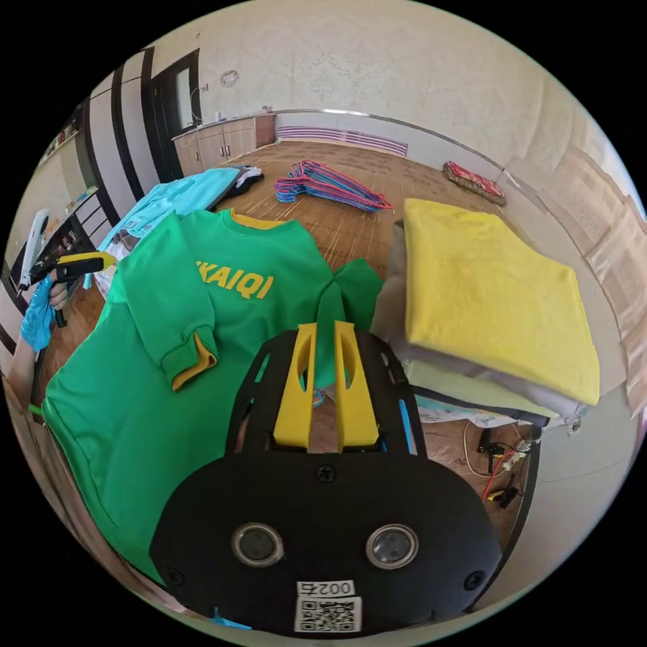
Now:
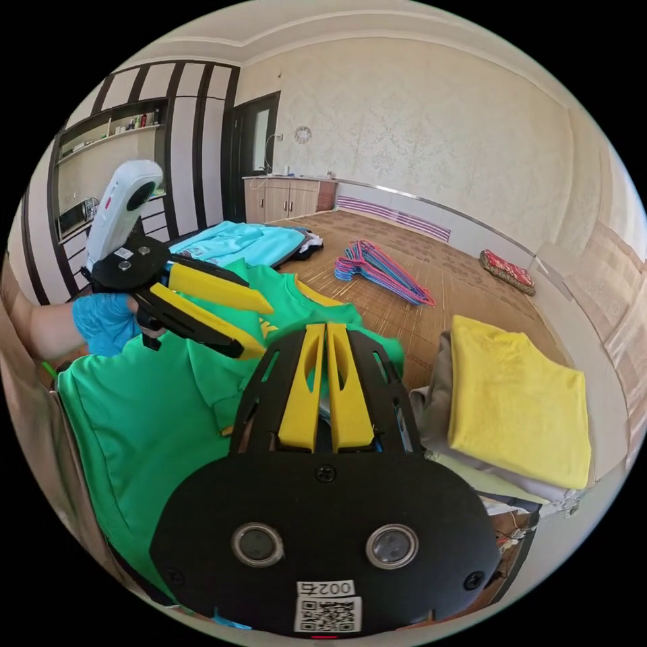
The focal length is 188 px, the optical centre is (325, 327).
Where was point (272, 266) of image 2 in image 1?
[207, 209]
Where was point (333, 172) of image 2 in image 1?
[268, 106]
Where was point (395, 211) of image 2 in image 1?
[343, 131]
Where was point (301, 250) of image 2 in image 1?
[237, 184]
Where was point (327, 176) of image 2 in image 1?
[262, 110]
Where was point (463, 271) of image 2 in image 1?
[425, 181]
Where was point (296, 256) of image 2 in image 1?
[233, 192]
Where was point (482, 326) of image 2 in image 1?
[443, 207]
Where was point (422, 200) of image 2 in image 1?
[373, 117]
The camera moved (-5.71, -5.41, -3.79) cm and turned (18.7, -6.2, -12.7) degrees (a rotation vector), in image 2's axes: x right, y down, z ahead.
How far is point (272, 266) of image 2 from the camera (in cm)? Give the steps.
Same point in image 1: (207, 209)
Lens distortion: too large to triangulate
Estimated depth ≈ 65.8 cm
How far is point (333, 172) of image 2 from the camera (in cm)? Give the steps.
Same point in image 1: (268, 106)
Lens distortion: too large to triangulate
Estimated depth ≈ 186.2 cm
